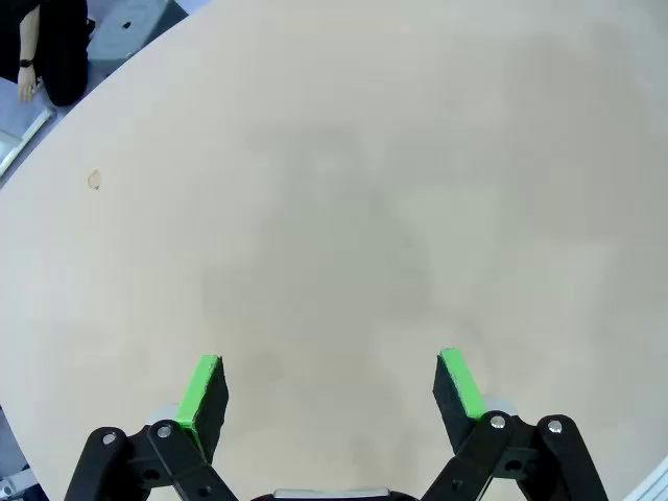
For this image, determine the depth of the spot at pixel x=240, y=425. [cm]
24.8 centimetres.
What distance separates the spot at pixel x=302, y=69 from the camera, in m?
It's about 0.278 metres away.
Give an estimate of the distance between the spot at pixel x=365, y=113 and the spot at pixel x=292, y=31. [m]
Roughly 0.105 metres.
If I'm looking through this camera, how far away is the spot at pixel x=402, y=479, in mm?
About 232 millimetres from the camera.
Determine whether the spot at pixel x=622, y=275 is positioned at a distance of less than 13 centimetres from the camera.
No
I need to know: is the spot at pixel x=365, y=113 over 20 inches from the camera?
No
